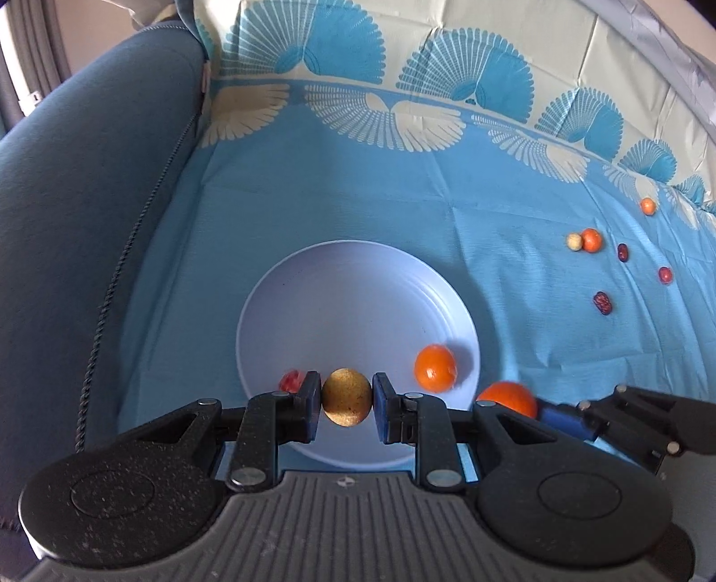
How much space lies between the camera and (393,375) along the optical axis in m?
0.259

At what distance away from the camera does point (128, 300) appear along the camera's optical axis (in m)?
0.252

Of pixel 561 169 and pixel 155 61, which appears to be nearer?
pixel 155 61

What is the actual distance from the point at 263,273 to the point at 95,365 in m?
0.168

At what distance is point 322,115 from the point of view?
1.470ft

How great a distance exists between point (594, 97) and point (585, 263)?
16.34 inches

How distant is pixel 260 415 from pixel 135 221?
10.82 inches

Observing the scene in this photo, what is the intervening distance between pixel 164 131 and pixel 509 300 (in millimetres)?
428

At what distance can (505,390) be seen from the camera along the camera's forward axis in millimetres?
162

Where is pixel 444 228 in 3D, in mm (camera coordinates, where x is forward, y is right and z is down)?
(365, 109, -81)

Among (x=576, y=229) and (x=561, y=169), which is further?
(x=561, y=169)

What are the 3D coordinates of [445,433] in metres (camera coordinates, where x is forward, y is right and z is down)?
(0.079, 0.025, 0.035)

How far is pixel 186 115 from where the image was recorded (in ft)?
1.169

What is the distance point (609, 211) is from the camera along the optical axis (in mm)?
448

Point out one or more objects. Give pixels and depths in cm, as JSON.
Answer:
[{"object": "plate", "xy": [358, 278], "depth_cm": 29.8}, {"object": "golden fruit", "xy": [347, 403], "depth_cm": 13.0}]

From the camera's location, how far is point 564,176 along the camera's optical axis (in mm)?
473

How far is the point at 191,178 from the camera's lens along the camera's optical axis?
35.3 cm

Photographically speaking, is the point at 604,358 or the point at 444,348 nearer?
the point at 444,348
